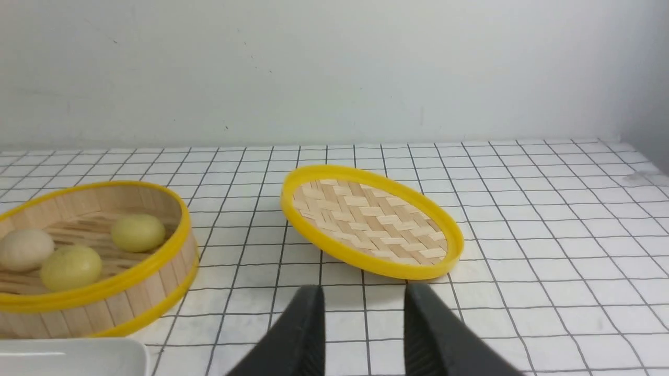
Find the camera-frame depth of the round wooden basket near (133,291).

About 45.3 cm.

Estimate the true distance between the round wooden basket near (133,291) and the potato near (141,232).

About 8.5 cm.

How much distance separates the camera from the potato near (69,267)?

About 45.9 cm.

